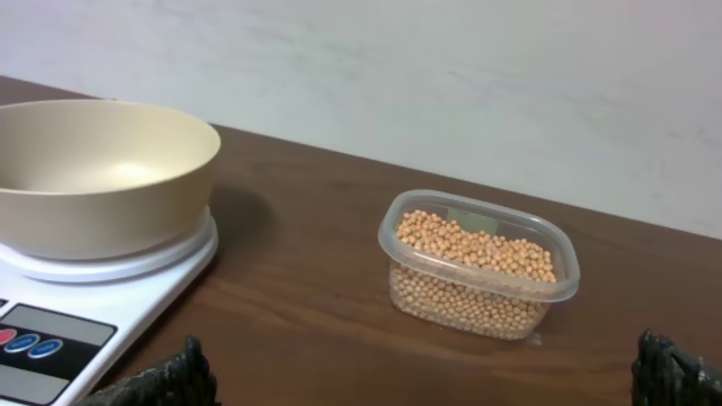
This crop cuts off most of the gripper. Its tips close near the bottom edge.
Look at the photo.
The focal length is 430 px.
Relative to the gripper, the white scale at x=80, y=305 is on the left.
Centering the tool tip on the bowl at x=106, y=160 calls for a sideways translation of 0.266 m left.
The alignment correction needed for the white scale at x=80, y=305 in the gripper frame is 0.218 m left and 0.087 m down.
